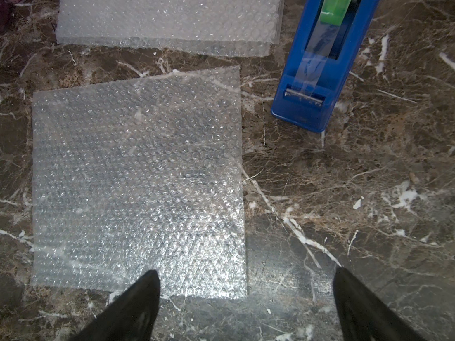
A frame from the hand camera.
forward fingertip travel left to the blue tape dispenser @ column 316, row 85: 10.9 cm
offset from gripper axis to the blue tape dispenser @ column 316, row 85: 5.6 cm right and 7.3 cm up
